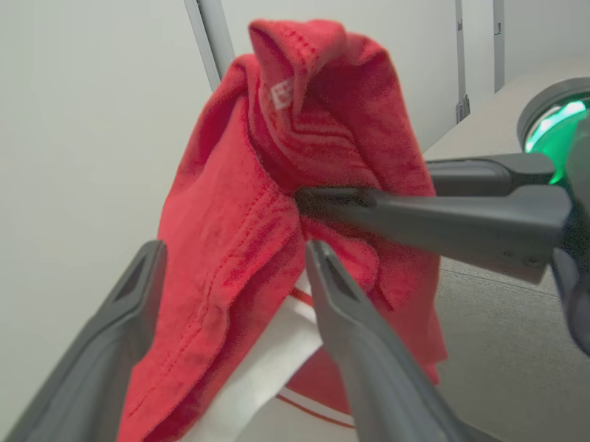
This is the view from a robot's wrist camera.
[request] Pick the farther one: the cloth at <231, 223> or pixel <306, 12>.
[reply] Pixel <306, 12>.
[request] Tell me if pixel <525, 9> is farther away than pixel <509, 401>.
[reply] Yes.
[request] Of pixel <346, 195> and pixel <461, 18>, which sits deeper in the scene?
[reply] Pixel <461, 18>.
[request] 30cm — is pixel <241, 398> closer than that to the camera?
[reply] Yes.
